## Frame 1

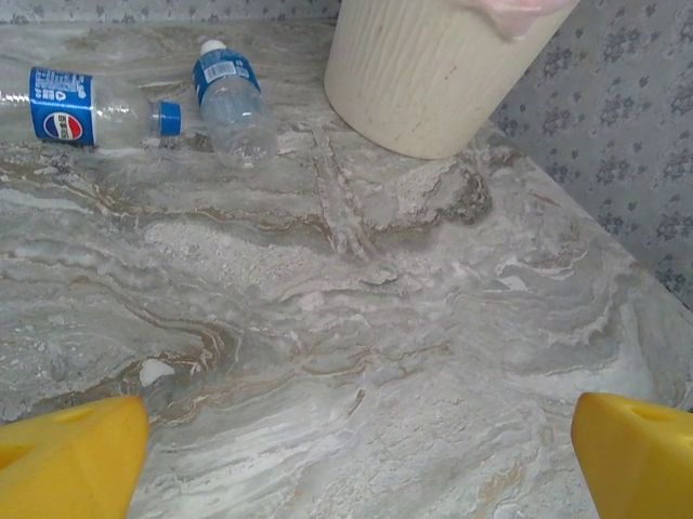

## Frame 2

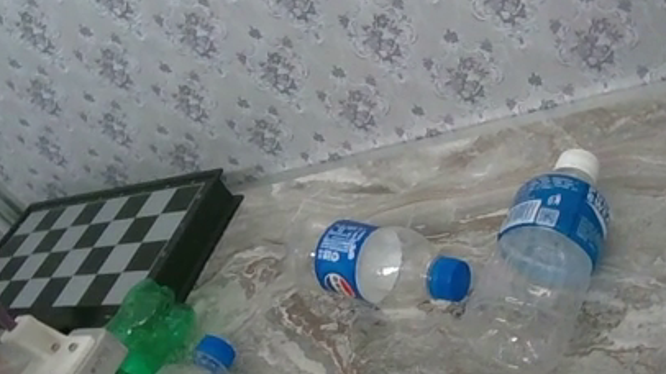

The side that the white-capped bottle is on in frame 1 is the left.
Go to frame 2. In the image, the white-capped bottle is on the right.
